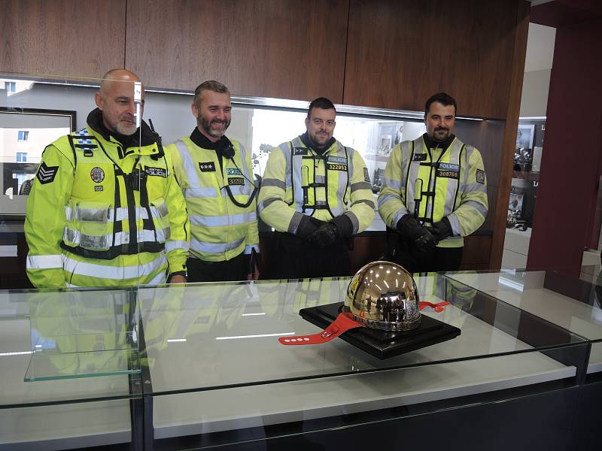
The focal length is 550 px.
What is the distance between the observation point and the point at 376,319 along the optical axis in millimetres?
1211

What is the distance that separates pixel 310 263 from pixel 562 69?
136 inches

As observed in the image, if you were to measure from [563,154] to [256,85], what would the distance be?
3169 mm

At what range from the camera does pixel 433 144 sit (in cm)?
372

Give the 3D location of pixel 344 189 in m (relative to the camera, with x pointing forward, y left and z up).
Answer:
(3.46, -0.27, 0.23)

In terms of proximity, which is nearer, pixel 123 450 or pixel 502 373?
pixel 123 450

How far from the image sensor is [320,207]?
3.37m

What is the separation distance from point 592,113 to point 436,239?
2.41 metres

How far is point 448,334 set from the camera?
4.09 feet

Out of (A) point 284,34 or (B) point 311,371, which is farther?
(A) point 284,34

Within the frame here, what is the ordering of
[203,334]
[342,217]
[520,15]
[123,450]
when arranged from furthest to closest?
[520,15] → [342,217] → [203,334] → [123,450]

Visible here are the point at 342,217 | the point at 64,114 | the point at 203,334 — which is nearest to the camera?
the point at 203,334

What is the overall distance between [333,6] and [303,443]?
3.33 metres

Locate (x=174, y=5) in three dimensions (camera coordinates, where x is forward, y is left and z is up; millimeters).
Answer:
(3357, 769, 1343)

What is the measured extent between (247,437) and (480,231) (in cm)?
390

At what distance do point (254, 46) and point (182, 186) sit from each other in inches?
47.7

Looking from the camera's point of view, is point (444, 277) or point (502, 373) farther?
point (444, 277)

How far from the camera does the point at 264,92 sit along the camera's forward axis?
3664 millimetres

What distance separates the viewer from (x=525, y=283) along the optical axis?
204cm

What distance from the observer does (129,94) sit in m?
1.70

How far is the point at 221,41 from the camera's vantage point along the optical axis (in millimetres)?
3510

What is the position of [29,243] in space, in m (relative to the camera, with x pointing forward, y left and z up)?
(1.65, 0.81, -0.05)

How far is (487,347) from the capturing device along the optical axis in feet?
4.21
